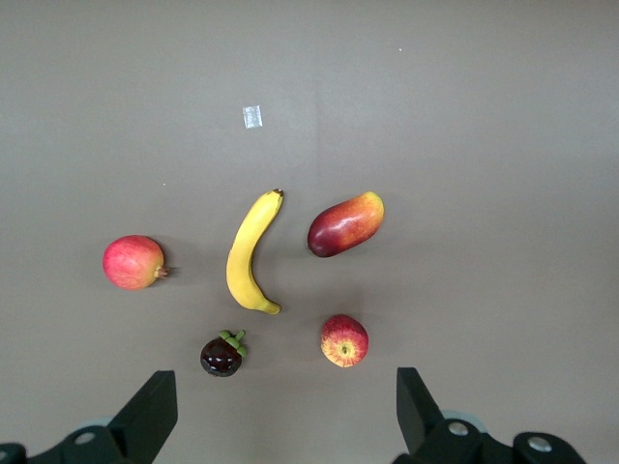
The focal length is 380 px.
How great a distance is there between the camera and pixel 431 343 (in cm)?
60.3

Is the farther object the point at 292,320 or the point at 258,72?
the point at 292,320

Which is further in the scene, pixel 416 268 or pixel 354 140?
pixel 416 268

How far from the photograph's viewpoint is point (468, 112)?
54.0 cm

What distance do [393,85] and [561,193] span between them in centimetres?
30.5

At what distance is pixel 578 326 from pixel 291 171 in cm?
52.5

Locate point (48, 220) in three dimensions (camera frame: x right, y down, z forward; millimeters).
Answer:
(-395, -23, 556)

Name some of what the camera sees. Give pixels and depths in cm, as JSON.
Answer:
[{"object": "red-yellow mango", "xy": [346, 222], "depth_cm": 50.9}, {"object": "yellow banana", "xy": [248, 252], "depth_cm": 54.3}, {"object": "round red fruit", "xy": [133, 262], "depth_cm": 50.6}, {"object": "small red apple", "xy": [344, 339], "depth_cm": 53.4}, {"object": "dark mangosteen", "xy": [223, 356], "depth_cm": 54.8}]

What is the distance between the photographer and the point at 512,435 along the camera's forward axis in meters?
0.64

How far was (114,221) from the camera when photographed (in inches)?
21.98

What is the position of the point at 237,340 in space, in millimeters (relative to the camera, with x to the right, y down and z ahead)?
(-116, 161, 577)

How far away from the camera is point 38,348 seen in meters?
0.59

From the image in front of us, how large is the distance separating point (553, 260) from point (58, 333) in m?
0.79

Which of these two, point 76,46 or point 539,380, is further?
point 539,380

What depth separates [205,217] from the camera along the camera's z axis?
1.837 ft

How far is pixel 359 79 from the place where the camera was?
529 millimetres

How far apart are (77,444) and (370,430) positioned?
24.36 inches

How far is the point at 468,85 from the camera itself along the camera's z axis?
0.53 metres
